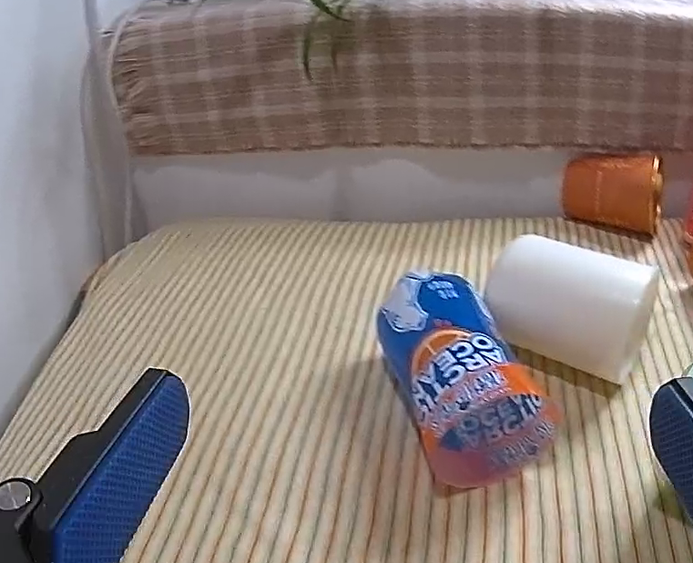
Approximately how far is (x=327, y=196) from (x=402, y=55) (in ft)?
0.516

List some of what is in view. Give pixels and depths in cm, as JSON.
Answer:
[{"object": "white cup", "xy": [572, 305], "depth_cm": 29.6}, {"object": "blue-and-orange cup", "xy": [463, 373], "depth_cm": 25.8}, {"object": "striped cloth", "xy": [321, 556], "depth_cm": 24.8}, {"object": "plaid ledge", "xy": [504, 73], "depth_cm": 43.8}]

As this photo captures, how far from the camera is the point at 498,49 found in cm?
42.8

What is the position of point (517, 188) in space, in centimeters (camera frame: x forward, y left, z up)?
(49.5, -15.7, 8.5)

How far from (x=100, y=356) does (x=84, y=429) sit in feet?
0.238

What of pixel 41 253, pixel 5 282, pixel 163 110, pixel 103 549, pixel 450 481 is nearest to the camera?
pixel 103 549

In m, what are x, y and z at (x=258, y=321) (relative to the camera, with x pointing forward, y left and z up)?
(0.405, 0.064, -0.029)

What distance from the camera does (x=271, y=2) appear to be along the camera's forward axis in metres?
0.477

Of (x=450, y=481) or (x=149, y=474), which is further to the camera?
(x=450, y=481)

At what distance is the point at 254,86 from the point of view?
0.478 m

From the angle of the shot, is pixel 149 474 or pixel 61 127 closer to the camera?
pixel 149 474

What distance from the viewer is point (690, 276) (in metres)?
0.386

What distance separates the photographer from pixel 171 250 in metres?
0.505

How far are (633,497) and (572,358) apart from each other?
92mm

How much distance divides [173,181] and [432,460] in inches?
16.21

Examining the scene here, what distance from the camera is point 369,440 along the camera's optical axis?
0.304 m

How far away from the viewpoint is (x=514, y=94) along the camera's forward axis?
0.447 meters

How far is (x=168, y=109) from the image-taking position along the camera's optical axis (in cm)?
50.4
